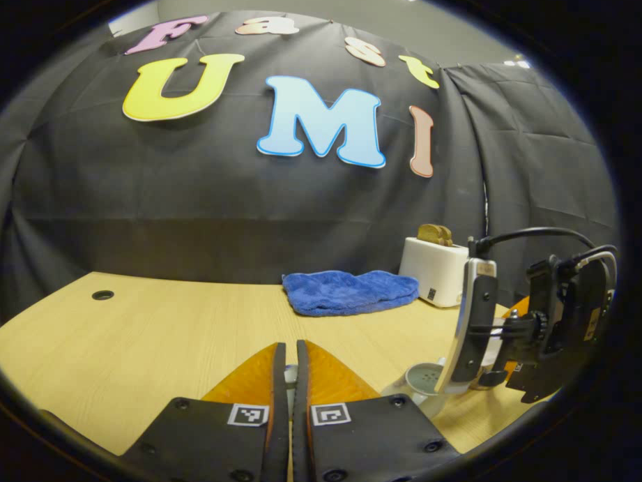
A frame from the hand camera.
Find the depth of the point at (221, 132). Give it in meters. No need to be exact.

Around 0.45 m.

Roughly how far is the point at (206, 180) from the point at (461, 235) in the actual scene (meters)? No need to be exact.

Around 0.90 m.

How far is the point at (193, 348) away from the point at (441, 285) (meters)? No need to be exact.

Around 0.53 m.

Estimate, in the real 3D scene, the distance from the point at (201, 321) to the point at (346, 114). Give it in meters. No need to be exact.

Around 0.69 m.

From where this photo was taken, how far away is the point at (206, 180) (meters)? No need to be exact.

Around 0.46 m.

